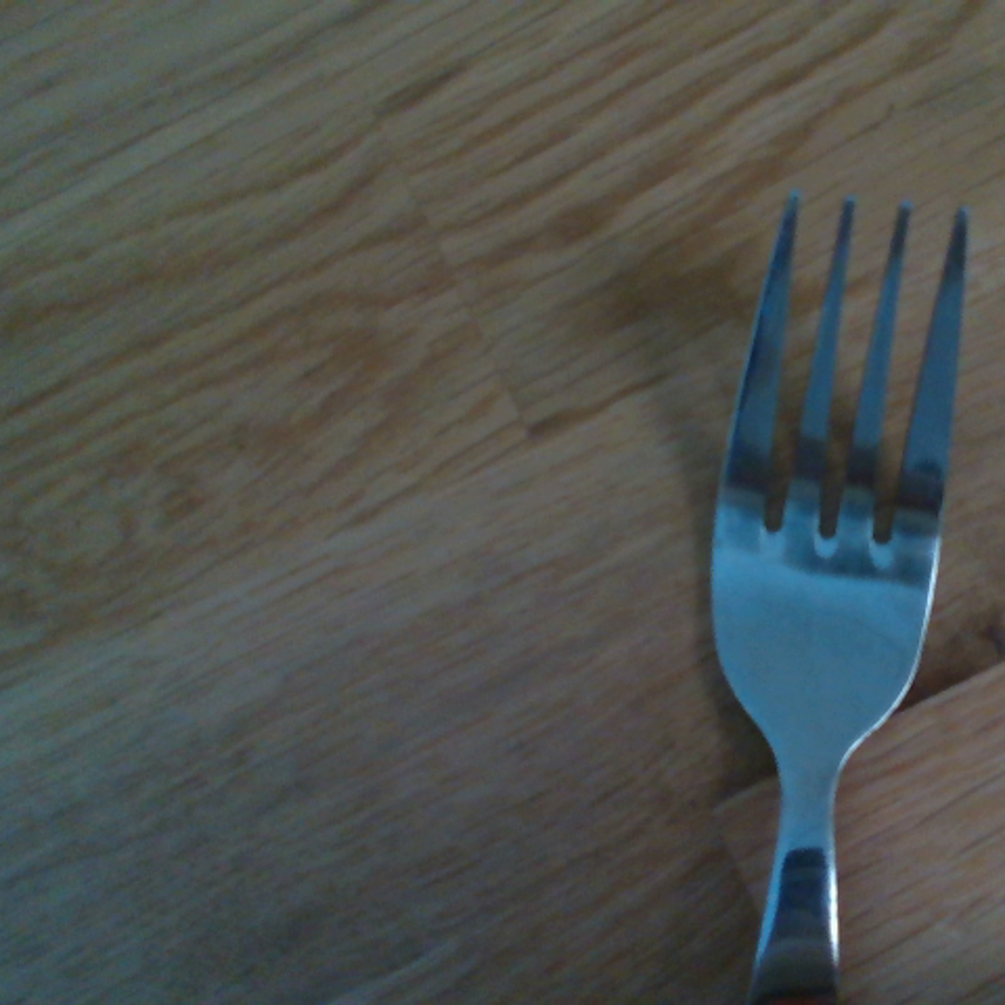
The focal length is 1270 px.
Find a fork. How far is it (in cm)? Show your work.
Pixel: (817, 616)
Endpoints: (712, 591), (928, 614)
Size in the image = sqrt((928 - 712)^2 + (614 - 591)^2) = 217 px
Physical size: about 2.6 cm
Depth = focal length * physical size / size in the image = 1270 * 2.6 / 217 = 15.2 cm
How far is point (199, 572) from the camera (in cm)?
15.7
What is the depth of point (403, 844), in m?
0.151
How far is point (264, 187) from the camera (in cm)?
16.7
